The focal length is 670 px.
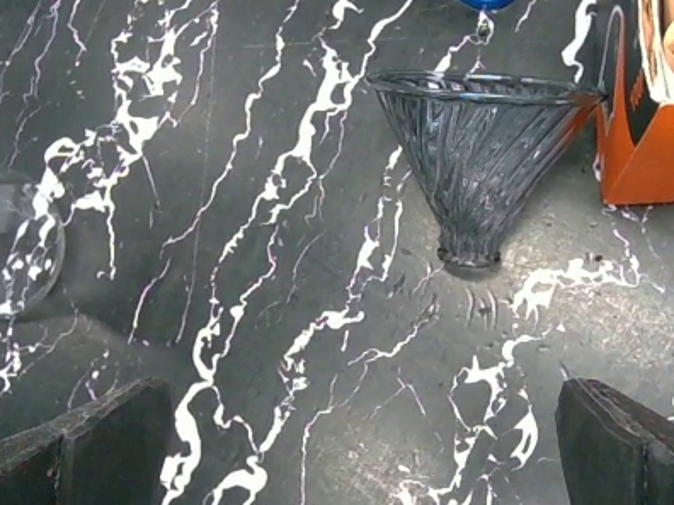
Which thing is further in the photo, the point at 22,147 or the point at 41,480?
the point at 22,147

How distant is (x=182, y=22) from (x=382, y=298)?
0.201m

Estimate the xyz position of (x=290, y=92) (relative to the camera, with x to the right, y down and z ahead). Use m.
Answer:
(-0.025, -0.088, 0.386)

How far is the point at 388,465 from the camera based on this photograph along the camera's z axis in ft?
1.123

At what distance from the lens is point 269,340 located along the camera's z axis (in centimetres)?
36.9

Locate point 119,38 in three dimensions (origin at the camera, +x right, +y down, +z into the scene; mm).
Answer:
(-127, -125, 420)

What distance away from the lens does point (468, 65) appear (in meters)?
0.362

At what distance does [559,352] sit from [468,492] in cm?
8.5

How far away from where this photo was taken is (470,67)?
1.186ft

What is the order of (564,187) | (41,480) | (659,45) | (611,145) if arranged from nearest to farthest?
(41,480) → (659,45) → (611,145) → (564,187)

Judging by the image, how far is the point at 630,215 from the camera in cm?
32.9

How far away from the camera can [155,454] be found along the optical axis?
138mm

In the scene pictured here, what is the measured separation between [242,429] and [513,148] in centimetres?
20.7

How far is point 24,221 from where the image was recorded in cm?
40.1

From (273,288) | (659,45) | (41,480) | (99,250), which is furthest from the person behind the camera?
(99,250)

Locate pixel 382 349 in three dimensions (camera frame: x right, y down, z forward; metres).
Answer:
(0.024, 0.052, 0.352)

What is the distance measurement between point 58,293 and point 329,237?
167 millimetres

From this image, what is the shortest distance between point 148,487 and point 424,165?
0.204m

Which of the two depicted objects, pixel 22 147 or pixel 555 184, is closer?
pixel 555 184

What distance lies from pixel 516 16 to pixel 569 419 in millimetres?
281

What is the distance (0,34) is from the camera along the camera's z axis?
0.442m

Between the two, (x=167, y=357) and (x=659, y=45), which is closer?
(x=659, y=45)

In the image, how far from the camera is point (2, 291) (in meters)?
0.394
